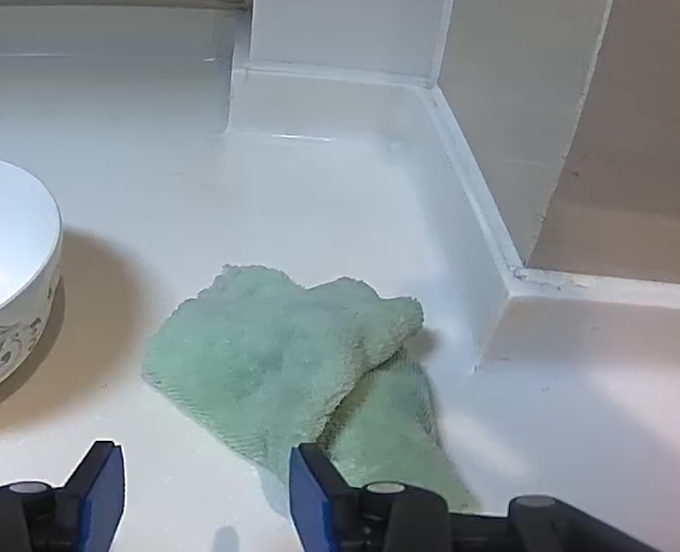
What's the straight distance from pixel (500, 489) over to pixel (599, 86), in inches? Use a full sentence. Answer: Pixel (599, 86) lies at a distance from pixel (500, 489) of about 7.4 inches.
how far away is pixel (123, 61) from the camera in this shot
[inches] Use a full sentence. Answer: From where the picture was taken, pixel (123, 61) is about 24.0 inches away.
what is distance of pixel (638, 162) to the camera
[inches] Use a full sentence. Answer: Measured from the camera, pixel (638, 162) is 12.2 inches away.
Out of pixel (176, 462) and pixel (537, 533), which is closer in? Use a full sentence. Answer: Of pixel (176, 462) and pixel (537, 533), nearest the camera position is pixel (537, 533).
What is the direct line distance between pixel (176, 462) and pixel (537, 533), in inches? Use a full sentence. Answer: As the crow flies, pixel (176, 462) to pixel (537, 533) is 9.1 inches.
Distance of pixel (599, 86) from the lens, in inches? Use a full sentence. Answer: The camera's distance to pixel (599, 86) comes out to 11.1 inches.
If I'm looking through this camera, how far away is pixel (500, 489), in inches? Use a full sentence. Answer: The distance between the lens and pixel (500, 489) is 12.2 inches.
